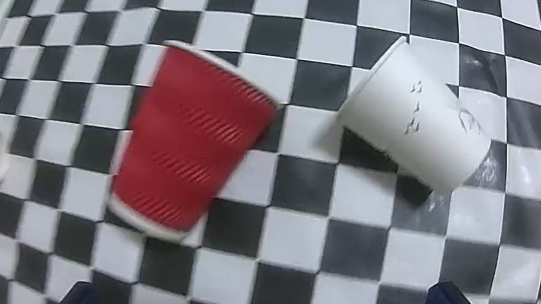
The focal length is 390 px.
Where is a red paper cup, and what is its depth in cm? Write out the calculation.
Pixel: (198, 119)
Opposite edges: (153, 236), (227, 63)
Size in pixels = sqrt((227 - 153)^2 + (236 - 63)^2) = 188 px
Real size: about 11.8 cm
Depth = focal length * real size / size in pixels = 390 * 11.8 / 188 = 24.5 cm
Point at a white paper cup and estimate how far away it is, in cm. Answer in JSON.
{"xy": [406, 114], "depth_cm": 22.8}
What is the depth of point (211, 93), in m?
0.228
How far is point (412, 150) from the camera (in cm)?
23.6
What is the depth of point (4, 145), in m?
0.323
